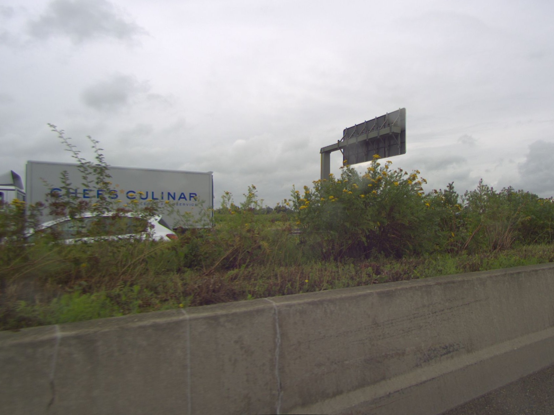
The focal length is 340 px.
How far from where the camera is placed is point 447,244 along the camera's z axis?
532 centimetres

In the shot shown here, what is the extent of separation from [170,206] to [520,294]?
3684 millimetres

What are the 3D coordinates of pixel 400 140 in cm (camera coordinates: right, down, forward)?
(819, -429, 2214)

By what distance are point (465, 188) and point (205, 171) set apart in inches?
447

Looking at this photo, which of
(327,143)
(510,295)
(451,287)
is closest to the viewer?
(451,287)

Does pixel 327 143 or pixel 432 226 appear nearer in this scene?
pixel 432 226

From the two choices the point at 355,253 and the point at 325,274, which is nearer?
the point at 325,274

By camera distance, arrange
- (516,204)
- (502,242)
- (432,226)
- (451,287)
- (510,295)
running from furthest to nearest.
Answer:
1. (516,204)
2. (502,242)
3. (432,226)
4. (510,295)
5. (451,287)

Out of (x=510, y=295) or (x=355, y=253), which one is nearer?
(x=510, y=295)

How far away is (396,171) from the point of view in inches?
192

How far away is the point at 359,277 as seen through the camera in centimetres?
322

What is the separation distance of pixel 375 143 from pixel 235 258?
22.6 meters

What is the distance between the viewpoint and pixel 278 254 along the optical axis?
388cm

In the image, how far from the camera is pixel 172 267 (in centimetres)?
349

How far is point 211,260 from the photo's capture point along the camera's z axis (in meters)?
3.55

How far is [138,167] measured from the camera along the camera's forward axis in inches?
553

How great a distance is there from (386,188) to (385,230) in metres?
0.65

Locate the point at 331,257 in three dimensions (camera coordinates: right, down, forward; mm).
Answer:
(649, 567, 3994)

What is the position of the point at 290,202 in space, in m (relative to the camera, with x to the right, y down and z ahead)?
(0.18, -0.06, 4.51)

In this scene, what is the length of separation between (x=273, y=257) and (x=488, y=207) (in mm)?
4702

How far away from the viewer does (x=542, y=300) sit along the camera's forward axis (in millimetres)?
3455

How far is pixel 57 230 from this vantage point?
10.2 feet

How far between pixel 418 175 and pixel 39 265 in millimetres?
4383
